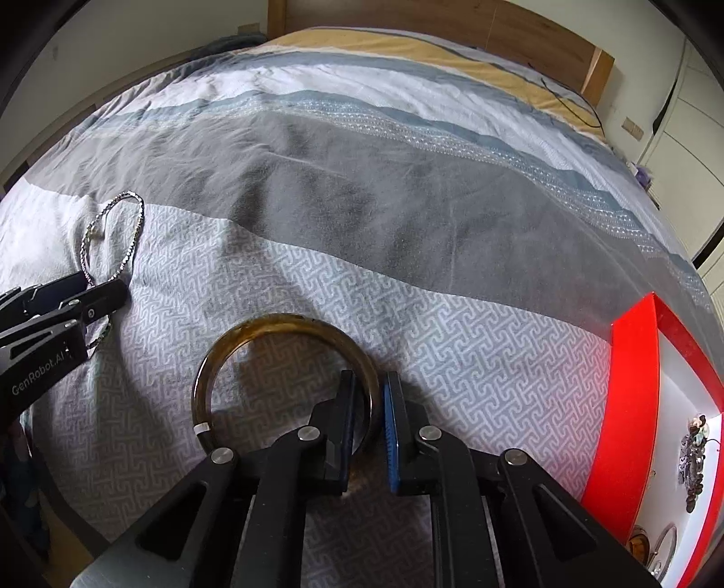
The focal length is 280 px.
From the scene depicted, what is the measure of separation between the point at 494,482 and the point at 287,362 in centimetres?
8.3

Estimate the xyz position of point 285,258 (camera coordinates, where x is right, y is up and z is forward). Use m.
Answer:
(-0.039, 0.023, 0.127)

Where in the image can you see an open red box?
(634, 385)

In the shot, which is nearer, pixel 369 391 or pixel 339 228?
pixel 369 391

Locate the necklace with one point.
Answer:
[138,225]

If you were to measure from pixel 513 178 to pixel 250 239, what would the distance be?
212 millimetres

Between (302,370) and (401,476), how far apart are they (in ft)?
0.19

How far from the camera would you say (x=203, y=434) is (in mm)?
82

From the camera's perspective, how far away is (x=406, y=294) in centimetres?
12.2

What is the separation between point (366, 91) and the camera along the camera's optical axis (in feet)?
1.00

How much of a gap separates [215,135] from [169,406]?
238 millimetres

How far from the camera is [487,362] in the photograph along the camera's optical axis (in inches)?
4.28

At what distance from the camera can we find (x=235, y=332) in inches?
4.00

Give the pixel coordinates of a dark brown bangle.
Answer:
(271, 324)

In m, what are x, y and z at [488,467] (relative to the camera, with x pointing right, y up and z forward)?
(0.034, -0.044, 0.064)

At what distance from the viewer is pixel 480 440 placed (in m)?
0.09

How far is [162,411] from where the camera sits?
0.276 ft

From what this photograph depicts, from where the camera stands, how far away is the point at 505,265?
138 millimetres

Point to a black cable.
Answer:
(564, 100)

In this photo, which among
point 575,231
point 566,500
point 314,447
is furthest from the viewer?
point 575,231

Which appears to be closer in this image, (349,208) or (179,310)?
(179,310)
